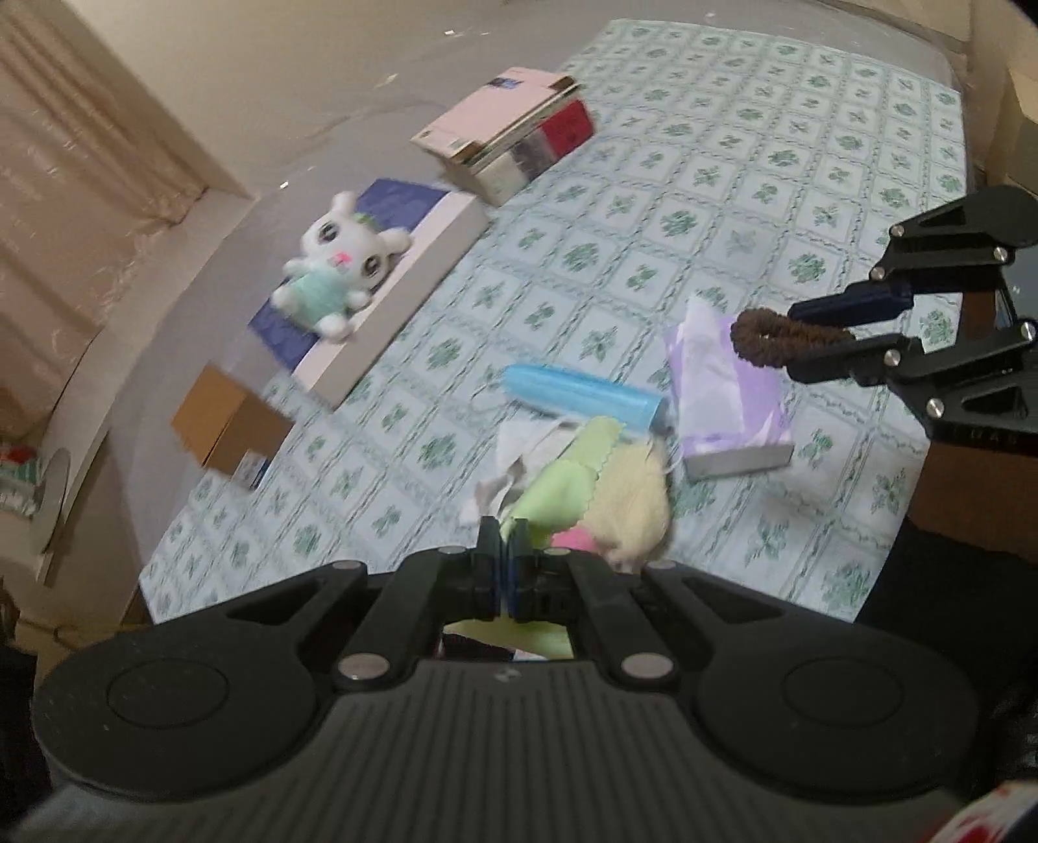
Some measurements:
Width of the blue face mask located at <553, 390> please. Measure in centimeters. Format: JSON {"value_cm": 3.9}
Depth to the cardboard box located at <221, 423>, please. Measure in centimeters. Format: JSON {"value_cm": 57.7}
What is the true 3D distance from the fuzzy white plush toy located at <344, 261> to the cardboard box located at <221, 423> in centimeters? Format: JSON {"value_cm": 27.4}
